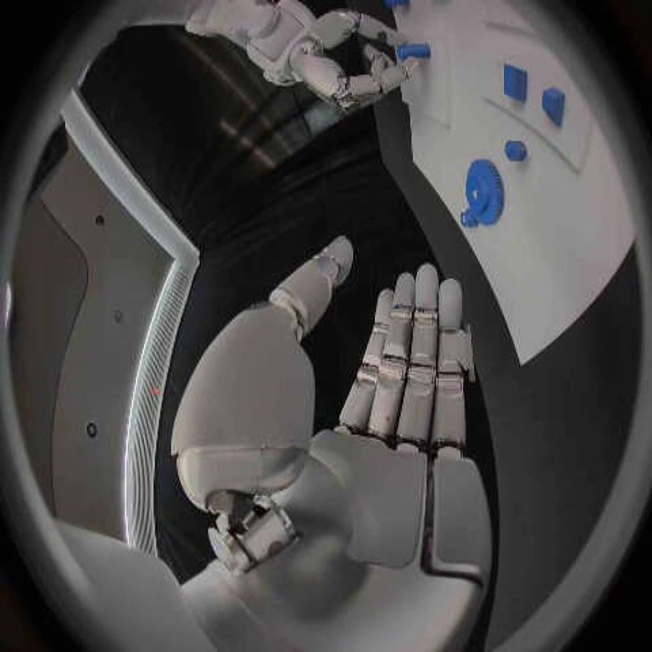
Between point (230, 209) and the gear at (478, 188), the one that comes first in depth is the gear at (478, 188).
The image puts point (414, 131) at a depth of 25.2 centimeters.
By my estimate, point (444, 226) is 28.6 centimeters from the camera.
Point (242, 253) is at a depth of 115.3 centimeters.
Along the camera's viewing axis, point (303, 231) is 98.8 centimeters out.
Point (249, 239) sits 119.0 centimeters from the camera.
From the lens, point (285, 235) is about 103.5 centimeters away.
